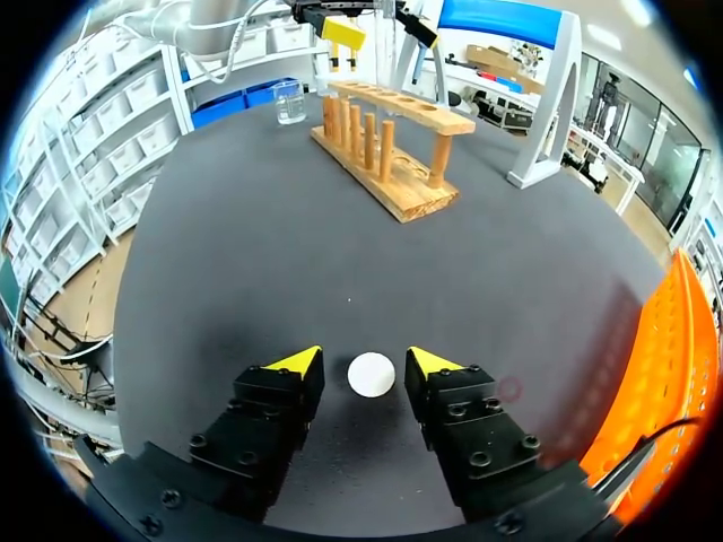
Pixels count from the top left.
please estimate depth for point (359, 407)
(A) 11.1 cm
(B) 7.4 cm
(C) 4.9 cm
(A) 11.1 cm
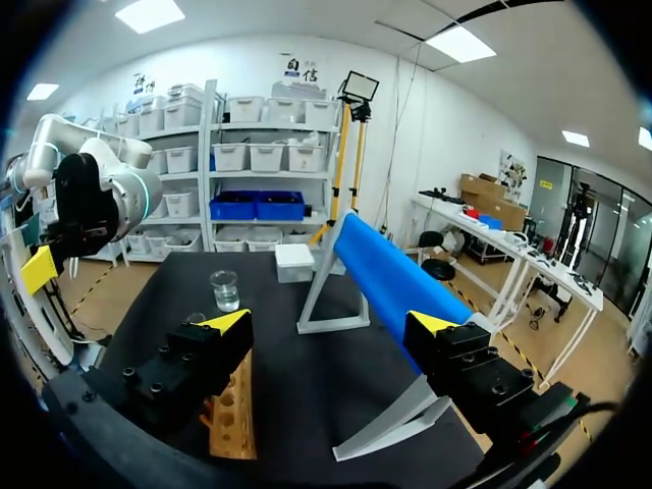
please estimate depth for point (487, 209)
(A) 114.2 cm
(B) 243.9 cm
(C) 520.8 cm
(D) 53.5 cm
(B) 243.9 cm
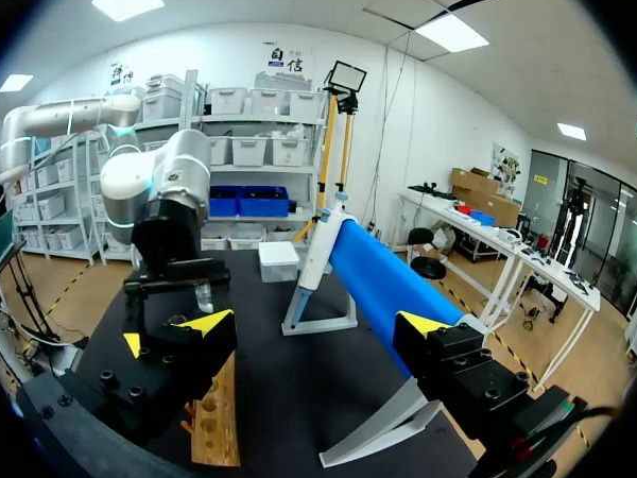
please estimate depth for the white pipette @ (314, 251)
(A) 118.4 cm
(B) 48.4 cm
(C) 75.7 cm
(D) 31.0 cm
(D) 31.0 cm
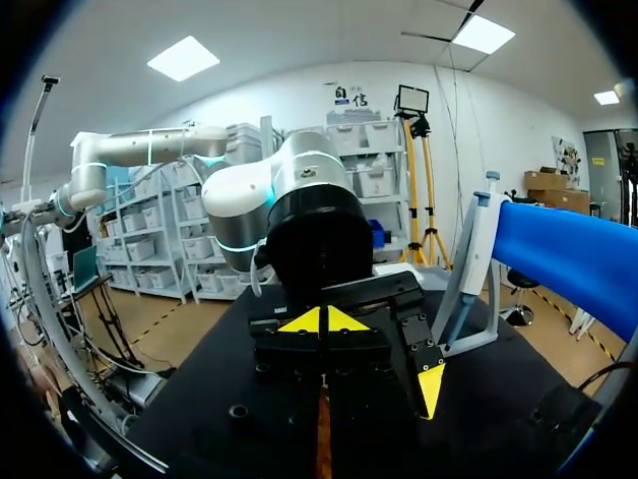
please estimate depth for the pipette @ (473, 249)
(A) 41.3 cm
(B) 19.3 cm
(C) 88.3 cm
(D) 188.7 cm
(B) 19.3 cm
